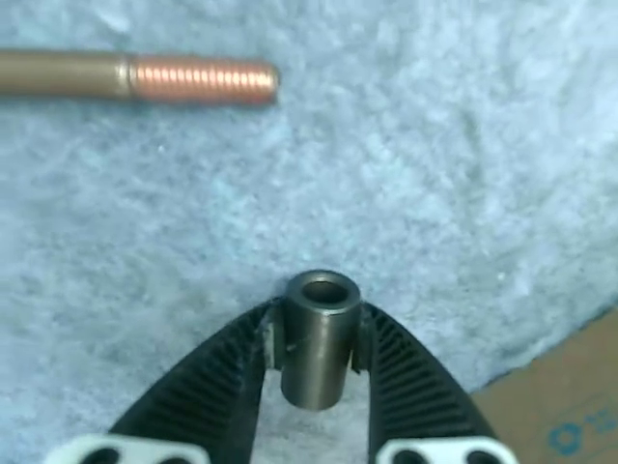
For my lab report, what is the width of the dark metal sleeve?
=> 2cm.
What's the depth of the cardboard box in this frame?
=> 11cm.
